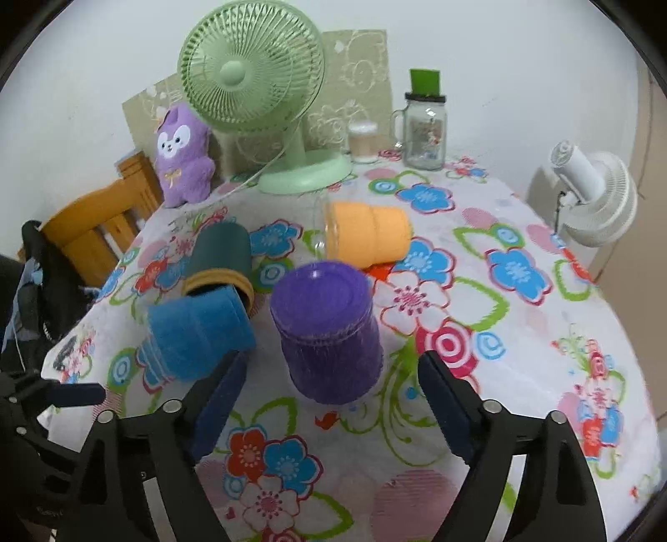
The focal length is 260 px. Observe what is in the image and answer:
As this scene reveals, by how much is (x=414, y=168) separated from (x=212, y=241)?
0.36m

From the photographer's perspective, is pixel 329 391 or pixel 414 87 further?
pixel 414 87

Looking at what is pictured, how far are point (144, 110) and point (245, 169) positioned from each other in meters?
0.31

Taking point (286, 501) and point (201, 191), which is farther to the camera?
point (201, 191)

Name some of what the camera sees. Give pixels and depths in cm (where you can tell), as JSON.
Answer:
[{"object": "purple cup", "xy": [327, 329], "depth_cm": 11.4}, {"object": "white fan", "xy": [595, 200]}]

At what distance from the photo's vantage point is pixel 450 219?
0.959 ft

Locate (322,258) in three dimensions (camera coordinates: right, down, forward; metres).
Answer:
(-0.010, -0.029, 0.271)

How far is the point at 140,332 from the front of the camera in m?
0.23

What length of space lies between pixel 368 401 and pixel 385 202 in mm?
266

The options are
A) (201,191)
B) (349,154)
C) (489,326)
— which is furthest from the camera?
(349,154)

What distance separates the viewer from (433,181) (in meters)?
0.37

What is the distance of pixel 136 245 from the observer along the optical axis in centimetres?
37.8

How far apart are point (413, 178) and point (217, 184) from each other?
403 mm

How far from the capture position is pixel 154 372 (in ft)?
0.64

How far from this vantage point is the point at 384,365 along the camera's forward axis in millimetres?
180

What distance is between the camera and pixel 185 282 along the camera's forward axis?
7.58 inches

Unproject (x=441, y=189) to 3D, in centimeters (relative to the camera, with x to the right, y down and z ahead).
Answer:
(17.0, -14.9, 35.0)

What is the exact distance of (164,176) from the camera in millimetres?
402
